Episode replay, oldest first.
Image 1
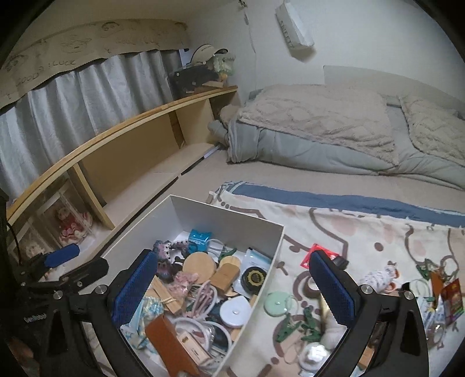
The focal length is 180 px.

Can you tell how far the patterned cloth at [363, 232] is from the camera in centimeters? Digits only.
32.8
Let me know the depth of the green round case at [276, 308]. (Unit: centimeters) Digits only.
26.3
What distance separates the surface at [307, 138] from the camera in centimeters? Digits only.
61.4
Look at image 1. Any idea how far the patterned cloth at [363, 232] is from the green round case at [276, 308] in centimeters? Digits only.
25.8
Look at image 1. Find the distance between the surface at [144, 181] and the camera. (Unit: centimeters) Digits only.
72.5
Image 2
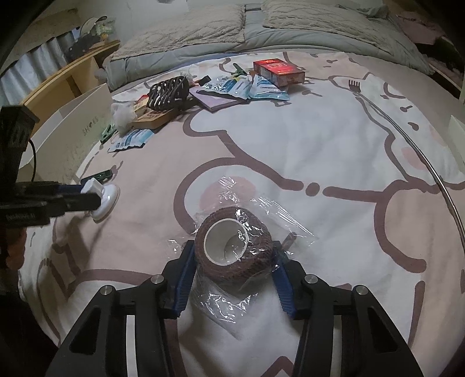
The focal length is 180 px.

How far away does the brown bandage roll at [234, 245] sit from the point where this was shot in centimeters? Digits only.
10.3
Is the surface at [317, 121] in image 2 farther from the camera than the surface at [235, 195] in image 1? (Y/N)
N.
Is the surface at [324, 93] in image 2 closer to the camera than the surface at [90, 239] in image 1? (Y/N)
Y.
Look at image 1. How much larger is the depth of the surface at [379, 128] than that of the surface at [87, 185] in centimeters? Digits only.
9.5
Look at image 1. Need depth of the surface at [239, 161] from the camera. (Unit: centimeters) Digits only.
73.9
